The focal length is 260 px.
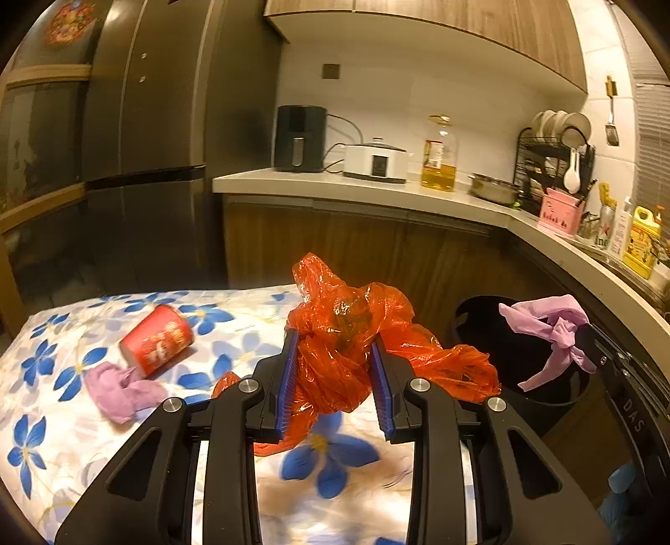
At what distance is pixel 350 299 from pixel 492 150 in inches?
56.27

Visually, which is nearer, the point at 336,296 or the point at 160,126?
the point at 336,296

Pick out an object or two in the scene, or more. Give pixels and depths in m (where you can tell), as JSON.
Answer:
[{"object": "kitchen counter", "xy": [377, 195], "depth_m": 0.729}, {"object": "cloth", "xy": [84, 419]}, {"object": "red cup", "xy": [157, 338], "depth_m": 0.238}, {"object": "orange-red plastic bag", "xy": [344, 336], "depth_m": 0.106}, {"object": "flower-print table", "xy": [63, 403]}, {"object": "fridge", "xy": [147, 126], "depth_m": 0.570}]

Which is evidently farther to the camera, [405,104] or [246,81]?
[405,104]

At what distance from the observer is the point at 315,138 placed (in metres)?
0.99

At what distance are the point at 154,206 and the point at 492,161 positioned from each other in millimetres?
1543

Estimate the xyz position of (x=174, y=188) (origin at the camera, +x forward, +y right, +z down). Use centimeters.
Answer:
(65.8, -48.8, -26.6)

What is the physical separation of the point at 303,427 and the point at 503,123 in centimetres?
155.0

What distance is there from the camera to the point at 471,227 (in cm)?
74.3

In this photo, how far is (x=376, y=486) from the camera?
166 millimetres

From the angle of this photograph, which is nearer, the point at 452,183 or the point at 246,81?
the point at 246,81

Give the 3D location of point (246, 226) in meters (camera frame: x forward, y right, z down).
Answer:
(0.834, -0.292, -0.162)

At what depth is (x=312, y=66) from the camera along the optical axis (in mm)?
1005

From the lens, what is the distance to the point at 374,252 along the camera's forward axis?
2.684 feet

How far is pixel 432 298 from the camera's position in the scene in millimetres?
865

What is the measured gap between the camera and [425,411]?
6.2cm

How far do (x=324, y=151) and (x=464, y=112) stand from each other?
76.8cm

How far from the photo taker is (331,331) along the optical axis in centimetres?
10.6
